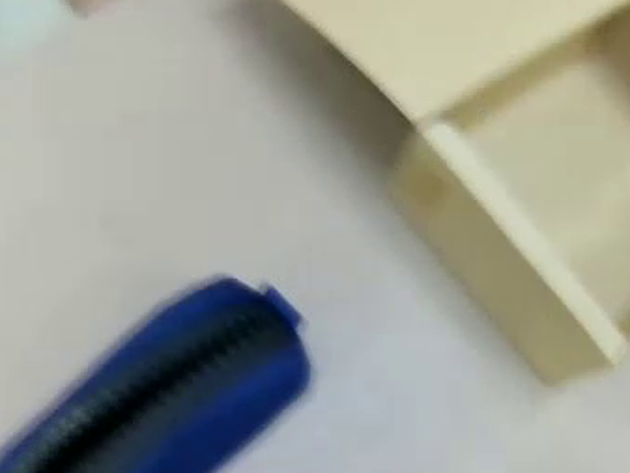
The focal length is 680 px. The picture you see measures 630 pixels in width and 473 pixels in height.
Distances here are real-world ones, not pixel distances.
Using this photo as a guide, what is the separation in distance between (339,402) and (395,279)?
9.1 cm

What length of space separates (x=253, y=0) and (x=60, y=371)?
310mm

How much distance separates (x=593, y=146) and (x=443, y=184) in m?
0.18

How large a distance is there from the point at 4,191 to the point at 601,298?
42.9cm

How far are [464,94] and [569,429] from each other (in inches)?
9.21

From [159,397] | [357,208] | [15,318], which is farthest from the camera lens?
[357,208]

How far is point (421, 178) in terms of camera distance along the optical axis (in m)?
0.42

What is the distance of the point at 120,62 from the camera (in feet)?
1.59

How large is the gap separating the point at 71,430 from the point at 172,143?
230 millimetres

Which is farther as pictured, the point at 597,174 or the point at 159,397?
the point at 597,174

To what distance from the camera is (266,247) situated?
1.456ft

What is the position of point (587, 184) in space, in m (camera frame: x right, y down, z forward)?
(0.209, -0.044, 0.495)

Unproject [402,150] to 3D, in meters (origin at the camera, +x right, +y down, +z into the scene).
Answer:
(0.062, -0.062, 0.482)

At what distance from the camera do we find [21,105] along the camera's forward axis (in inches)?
18.22

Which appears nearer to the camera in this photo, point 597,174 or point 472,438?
point 472,438

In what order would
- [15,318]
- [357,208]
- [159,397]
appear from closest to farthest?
[159,397] → [15,318] → [357,208]

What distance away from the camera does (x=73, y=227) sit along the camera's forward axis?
1.421ft

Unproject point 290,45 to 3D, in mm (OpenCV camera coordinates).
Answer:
(-21, -145, 505)

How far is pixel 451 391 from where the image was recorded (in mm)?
424

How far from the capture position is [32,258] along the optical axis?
421 millimetres

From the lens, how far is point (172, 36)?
0.50 metres

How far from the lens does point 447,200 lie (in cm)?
41.0

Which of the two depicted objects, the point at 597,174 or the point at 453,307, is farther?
the point at 597,174
